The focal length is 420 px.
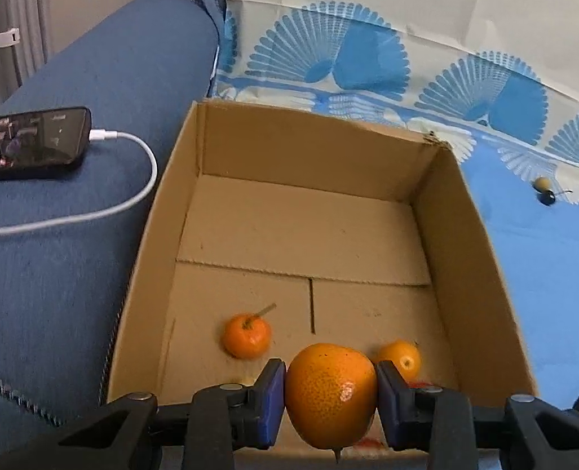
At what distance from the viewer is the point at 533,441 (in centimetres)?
6.6

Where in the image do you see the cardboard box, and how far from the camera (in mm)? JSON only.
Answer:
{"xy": [468, 230], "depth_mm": 377}

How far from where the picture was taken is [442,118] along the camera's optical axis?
703 millimetres

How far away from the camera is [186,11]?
567 mm

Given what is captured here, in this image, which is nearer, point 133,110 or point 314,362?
point 314,362

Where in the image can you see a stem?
(266, 310)

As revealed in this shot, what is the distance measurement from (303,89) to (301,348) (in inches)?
18.91

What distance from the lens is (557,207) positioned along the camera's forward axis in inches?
24.24

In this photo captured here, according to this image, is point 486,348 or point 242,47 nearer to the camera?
point 486,348

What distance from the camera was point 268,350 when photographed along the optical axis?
35.5 cm

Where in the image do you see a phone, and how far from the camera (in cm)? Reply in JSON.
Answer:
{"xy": [0, 149], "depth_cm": 26.5}

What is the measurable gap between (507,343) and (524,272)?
0.265m

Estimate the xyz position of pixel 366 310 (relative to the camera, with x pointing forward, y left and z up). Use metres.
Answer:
(0.400, -0.074, -0.074)

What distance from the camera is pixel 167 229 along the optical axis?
0.350 metres

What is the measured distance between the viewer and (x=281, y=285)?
405mm

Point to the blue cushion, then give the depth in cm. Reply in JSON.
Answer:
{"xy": [34, 253], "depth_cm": 24.3}

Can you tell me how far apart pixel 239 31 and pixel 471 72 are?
39.9 cm

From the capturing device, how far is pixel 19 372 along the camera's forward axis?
201 mm

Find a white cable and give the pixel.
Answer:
(62, 222)

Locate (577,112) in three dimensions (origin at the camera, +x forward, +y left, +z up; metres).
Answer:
(0.665, -0.562, 0.258)

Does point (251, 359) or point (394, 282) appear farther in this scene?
point (394, 282)

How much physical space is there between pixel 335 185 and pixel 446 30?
0.371 meters
